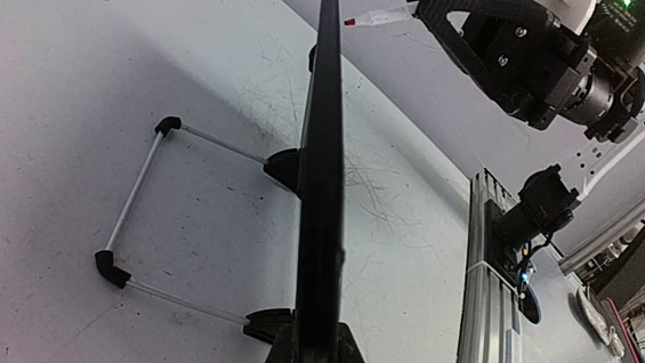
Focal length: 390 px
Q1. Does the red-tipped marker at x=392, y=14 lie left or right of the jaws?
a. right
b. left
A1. a

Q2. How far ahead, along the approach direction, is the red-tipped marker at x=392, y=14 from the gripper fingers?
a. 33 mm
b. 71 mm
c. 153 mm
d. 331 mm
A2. c

